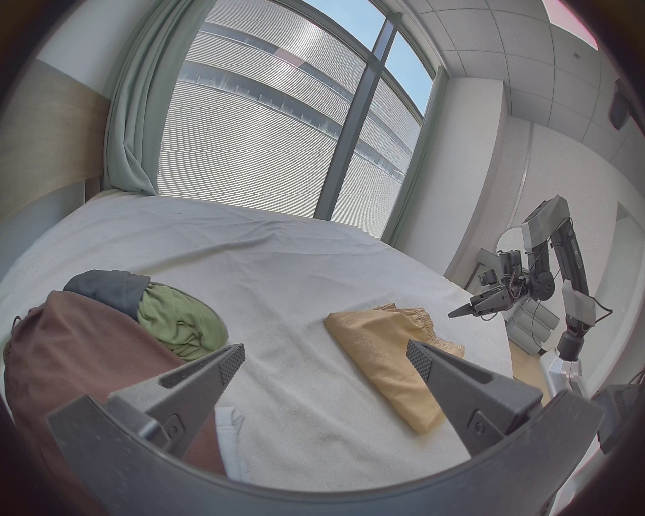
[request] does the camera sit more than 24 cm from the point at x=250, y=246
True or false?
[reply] True
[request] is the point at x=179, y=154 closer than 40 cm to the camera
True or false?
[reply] False
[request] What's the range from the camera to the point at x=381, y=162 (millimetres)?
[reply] 1614 mm
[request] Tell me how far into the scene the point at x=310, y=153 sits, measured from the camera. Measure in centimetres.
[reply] 126.1 cm
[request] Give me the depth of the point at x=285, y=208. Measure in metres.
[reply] 1.363 m
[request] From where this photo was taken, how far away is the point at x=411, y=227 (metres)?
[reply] 1.983 m
